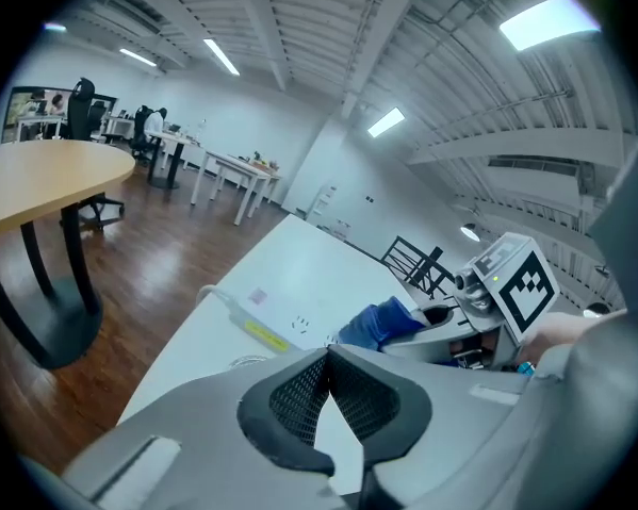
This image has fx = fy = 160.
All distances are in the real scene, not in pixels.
distance from the spot at pixel (x=194, y=184) to the spot at pixel (x=362, y=152) is roughly 11.9 feet
In this image, the depth of the spot at pixel (x=203, y=364) is roughly 0.4 feet.
Between the spot at pixel (x=460, y=219) and the spot at pixel (x=293, y=125), the distance is 16.7 feet.
Between the spot at pixel (x=293, y=125) and the spot at pixel (x=194, y=184), the one that lies farther from the camera is the spot at pixel (x=293, y=125).
Measured from the camera, the spot at pixel (x=460, y=219) is 12.2 feet away.
